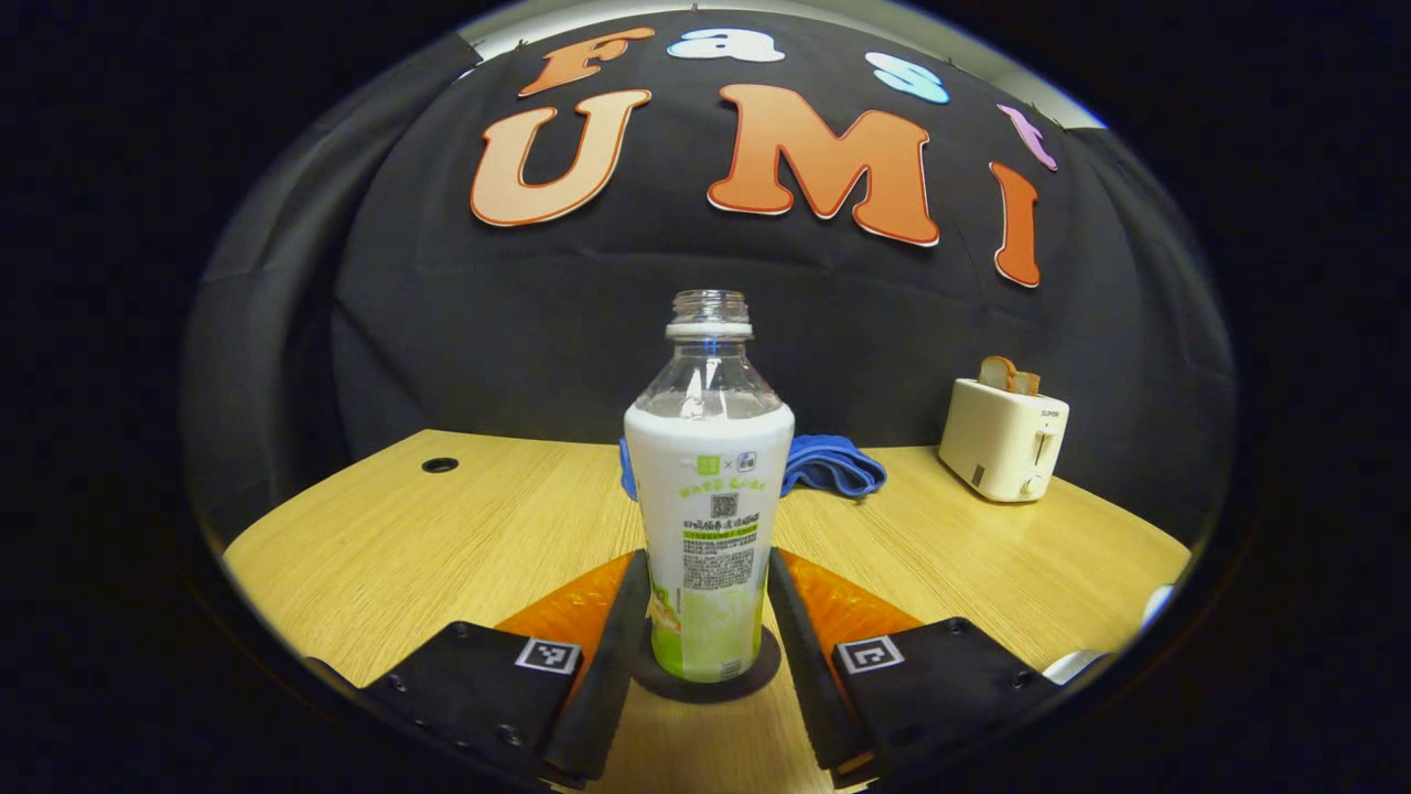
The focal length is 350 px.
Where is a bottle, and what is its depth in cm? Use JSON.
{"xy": [708, 420], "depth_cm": 9.3}
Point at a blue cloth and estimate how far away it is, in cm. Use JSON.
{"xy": [830, 464], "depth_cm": 37.1}
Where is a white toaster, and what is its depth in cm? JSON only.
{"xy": [1001, 437], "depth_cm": 33.1}
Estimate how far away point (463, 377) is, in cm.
46.1
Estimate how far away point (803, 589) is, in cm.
10.5
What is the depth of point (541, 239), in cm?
39.9
